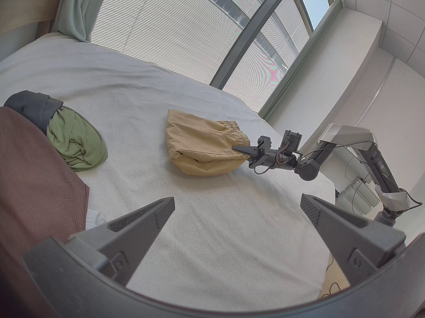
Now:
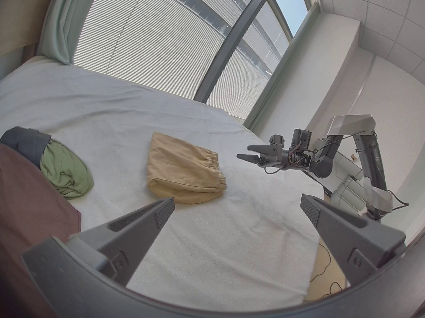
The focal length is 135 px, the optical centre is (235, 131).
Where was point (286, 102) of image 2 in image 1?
[301, 97]
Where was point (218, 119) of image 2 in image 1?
[234, 107]
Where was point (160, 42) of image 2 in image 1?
[179, 25]
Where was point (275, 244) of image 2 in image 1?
[296, 234]
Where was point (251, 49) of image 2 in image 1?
[267, 41]
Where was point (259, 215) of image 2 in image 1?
[279, 203]
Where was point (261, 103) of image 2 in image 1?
[276, 96]
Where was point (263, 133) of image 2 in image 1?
[276, 125]
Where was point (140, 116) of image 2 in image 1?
[158, 94]
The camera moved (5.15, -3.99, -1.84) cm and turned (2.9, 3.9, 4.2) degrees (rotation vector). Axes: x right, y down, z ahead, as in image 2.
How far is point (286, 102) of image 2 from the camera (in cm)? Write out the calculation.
In image 1: (301, 97)
Lens distortion: too large to triangulate
Depth ≈ 205.1 cm
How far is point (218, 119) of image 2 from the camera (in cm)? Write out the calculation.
In image 1: (234, 107)
Lens distortion: small
Corrected for the turn = (234, 107) rotated by (-2.9, -3.9, -4.2) degrees = (223, 114)
Shift in x = 223 − 218 = 5 px, too small to triangulate
Depth ≈ 121.4 cm
